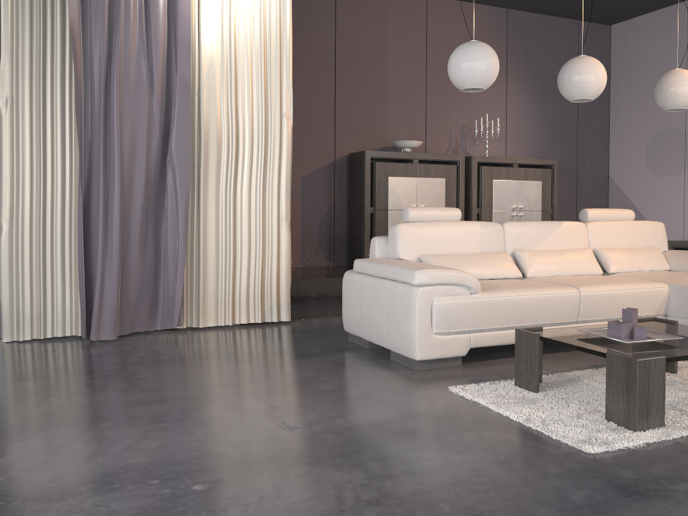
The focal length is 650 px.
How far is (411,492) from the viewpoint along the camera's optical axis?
195cm

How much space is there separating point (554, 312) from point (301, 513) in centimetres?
231

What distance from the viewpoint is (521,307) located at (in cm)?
357

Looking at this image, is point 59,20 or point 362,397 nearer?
point 362,397

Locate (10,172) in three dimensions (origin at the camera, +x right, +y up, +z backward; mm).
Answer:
(-2062, 527, -3991)

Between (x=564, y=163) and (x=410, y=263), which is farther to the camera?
(x=564, y=163)

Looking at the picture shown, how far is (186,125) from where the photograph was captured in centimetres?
424

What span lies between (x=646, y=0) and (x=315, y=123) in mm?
3665

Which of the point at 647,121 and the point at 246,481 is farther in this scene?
the point at 647,121

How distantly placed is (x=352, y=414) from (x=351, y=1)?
4582mm

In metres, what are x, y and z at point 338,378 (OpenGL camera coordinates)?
(-0.03, -0.60, -3.23)

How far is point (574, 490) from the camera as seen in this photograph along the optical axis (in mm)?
1967

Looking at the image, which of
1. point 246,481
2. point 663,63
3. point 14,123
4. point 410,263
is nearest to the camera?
point 246,481

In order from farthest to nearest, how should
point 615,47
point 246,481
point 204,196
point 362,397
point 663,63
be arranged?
point 615,47 → point 663,63 → point 204,196 → point 362,397 → point 246,481

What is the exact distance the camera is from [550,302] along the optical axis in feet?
12.0

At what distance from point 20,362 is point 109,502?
6.49 ft

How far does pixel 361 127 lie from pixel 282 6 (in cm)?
178

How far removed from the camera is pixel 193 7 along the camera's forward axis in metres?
4.36

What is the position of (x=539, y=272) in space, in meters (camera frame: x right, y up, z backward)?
(1.28, -0.10, -4.25)

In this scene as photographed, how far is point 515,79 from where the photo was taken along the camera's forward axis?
6894 millimetres

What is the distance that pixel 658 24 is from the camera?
681 cm

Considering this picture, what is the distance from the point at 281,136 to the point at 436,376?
88.4 inches

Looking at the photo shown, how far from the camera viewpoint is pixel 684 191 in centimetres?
662
